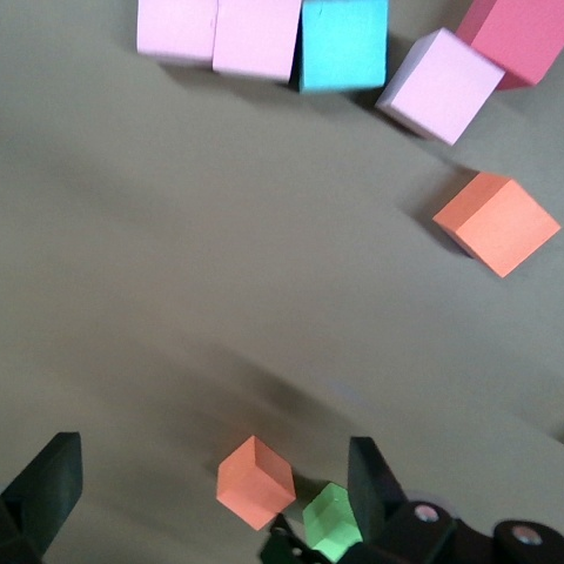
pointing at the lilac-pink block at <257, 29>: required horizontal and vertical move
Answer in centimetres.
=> right by 2.0 cm, then up by 23.6 cm
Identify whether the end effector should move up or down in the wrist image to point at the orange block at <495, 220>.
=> up
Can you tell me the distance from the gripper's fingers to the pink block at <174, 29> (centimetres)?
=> 31.3 cm
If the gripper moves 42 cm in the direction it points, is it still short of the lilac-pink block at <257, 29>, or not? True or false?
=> false
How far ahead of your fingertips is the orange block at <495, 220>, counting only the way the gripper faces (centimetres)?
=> 22.0 cm
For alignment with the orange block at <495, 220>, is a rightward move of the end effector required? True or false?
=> true
